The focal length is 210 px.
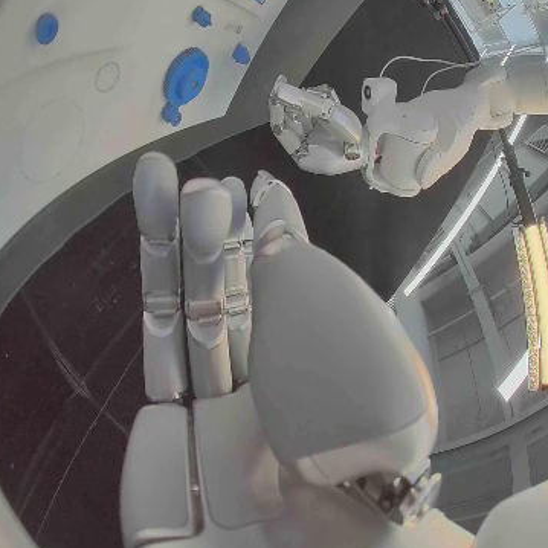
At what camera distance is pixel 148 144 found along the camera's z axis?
0.23 meters

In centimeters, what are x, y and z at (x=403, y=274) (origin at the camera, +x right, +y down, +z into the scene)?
(74.8, 1.2, 104.5)

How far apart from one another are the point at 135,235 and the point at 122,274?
124 mm

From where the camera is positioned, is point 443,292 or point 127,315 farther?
point 443,292

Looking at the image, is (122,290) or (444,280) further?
(444,280)

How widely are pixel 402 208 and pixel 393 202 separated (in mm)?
60

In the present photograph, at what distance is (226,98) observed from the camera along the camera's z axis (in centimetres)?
32.4

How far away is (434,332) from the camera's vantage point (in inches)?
80.39

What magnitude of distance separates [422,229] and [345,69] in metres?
0.78

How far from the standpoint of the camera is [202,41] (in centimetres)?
17.3

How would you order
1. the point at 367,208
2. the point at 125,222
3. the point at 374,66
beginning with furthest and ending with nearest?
the point at 367,208
the point at 125,222
the point at 374,66

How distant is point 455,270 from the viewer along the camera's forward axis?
6.625ft

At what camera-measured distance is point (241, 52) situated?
0.24 meters

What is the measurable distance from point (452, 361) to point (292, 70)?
2.71 metres

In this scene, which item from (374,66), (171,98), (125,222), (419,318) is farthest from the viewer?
(419,318)

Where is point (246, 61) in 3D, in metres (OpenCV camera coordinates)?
(-0.052, -0.265, 0.256)

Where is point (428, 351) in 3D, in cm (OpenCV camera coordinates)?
(177.4, 78.2, 193.6)

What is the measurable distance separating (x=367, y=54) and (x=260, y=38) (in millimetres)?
503

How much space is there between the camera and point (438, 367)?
1873 millimetres

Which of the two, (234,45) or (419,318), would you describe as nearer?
(234,45)

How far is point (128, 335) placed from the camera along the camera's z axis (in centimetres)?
60.1

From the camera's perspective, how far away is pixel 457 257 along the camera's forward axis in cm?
187.4

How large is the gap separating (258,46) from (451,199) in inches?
43.93
